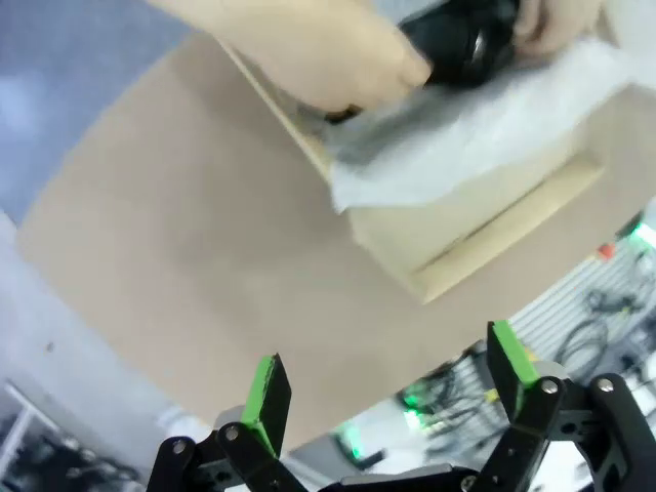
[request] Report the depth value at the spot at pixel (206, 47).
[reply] 357 mm
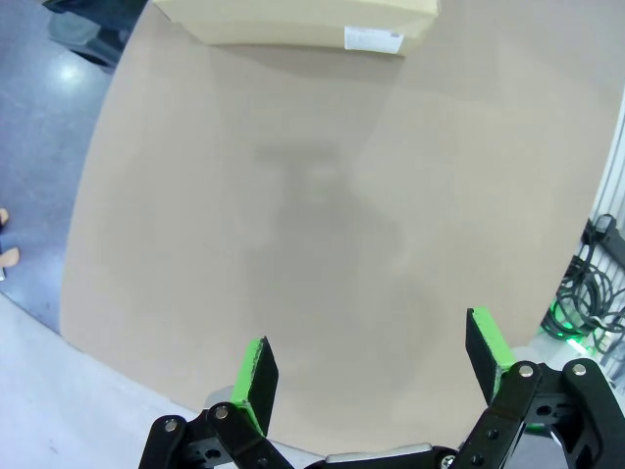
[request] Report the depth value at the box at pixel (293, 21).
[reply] 261 mm
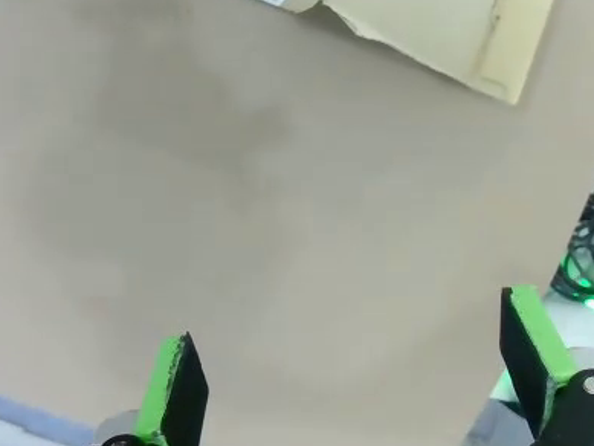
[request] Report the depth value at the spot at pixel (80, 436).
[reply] 1553 mm
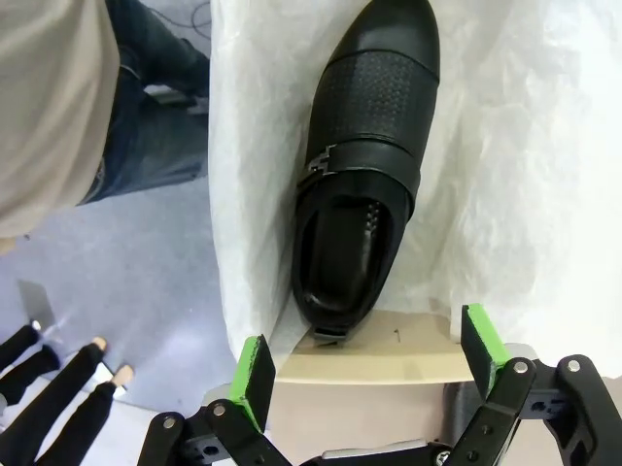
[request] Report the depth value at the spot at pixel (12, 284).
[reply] 1598 mm
